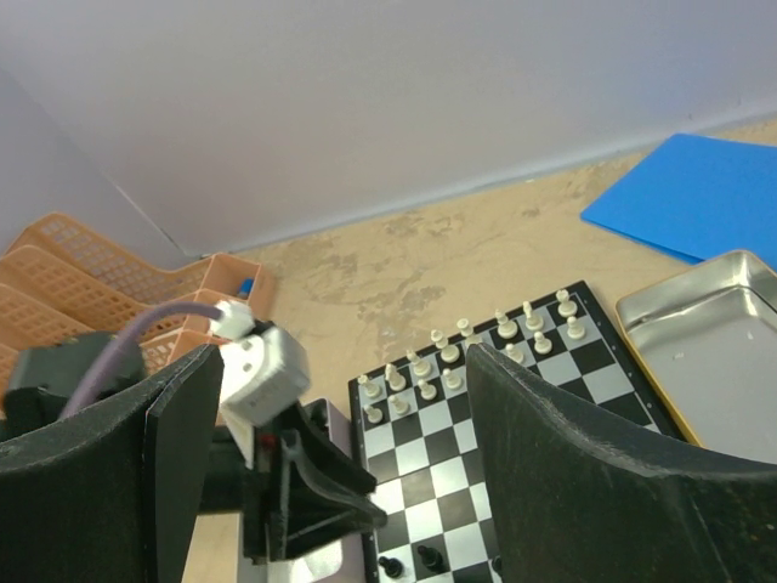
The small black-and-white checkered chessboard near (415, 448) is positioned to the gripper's right.
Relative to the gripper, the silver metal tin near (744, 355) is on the right.
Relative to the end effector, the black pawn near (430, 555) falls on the right.
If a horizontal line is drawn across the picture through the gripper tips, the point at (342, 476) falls below it.
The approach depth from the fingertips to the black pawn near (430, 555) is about 0.025 meters.
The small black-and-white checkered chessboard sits 0.512 meters from the camera.
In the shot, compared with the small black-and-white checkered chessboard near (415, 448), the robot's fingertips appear higher.
